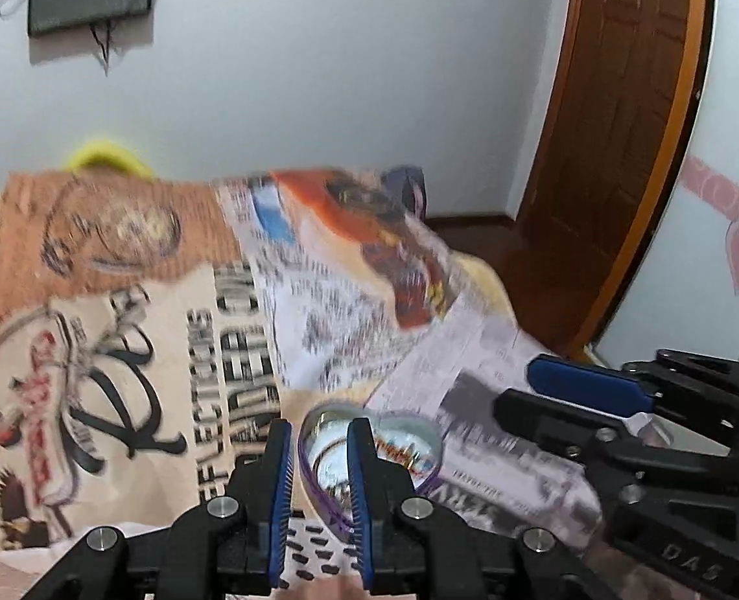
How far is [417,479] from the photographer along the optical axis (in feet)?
0.787

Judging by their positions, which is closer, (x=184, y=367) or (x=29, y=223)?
(x=184, y=367)

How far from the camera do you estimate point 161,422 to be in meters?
0.260

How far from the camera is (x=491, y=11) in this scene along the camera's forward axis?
1.435m

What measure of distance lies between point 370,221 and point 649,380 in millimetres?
603

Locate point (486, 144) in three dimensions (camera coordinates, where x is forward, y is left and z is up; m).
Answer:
(1.900, -0.618, 0.808)

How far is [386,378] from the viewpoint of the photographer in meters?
0.349

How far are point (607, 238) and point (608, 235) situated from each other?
15 mm

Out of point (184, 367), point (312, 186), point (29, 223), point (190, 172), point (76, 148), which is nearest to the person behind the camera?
point (184, 367)

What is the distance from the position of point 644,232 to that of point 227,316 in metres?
1.191

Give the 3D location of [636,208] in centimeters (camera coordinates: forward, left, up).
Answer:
(150.1, -123.4, 43.9)

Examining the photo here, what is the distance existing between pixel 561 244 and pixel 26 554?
2.244 meters

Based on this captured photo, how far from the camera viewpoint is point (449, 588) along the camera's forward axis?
0.180ft

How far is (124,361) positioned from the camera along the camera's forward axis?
0.915ft

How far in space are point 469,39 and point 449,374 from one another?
5.645ft

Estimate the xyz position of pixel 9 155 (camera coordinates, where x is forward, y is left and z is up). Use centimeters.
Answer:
(83.4, 114.1, 51.6)

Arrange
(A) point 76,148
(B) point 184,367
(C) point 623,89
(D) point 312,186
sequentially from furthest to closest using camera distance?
(C) point 623,89, (A) point 76,148, (D) point 312,186, (B) point 184,367

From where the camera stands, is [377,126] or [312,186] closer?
[312,186]

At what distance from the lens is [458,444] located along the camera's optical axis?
11.65 inches

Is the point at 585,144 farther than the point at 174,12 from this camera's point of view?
Yes

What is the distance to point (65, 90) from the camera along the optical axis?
2.789ft

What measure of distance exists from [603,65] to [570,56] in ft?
0.695

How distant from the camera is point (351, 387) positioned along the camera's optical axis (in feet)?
1.108
